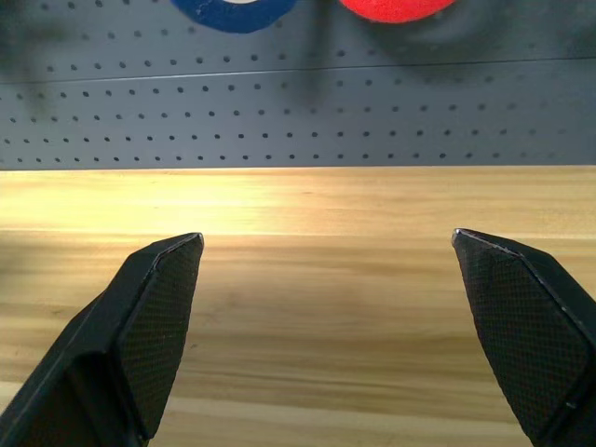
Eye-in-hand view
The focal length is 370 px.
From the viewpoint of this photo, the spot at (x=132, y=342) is 0.062 metres away.
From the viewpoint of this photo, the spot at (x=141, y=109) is 0.354 metres away.
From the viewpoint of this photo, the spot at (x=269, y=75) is 0.319 metres away.
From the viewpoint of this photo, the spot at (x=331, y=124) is 0.343 metres away.
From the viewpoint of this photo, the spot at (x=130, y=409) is 0.063 metres away.
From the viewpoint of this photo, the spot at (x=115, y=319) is 0.061 metres away.
